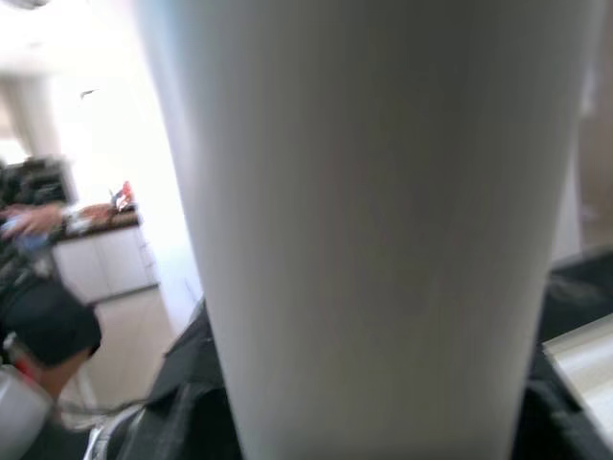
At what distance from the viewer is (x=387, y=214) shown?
4.4 centimetres

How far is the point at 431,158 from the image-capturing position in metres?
0.042

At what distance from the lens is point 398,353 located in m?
0.052

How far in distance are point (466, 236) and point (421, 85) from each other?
1.8cm

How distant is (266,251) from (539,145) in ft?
0.114

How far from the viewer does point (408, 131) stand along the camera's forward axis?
4.1cm

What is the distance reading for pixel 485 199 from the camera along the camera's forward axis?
0.045 metres

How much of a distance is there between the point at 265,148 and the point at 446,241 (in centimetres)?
2.4

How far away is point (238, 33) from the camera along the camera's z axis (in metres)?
0.041

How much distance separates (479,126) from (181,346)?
63mm

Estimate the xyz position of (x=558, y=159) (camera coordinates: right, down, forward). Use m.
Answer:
(0.031, -0.008, 0.047)

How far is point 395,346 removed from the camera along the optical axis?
0.169 ft

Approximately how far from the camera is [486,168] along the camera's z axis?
0.043 meters

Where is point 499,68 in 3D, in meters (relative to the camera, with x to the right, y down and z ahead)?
(0.020, -0.016, 0.040)

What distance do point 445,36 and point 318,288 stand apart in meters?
0.031

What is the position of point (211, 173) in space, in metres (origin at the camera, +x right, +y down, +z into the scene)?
(-0.012, -0.007, 0.050)

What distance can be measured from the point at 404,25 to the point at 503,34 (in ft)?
0.034

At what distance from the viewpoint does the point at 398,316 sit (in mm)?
50
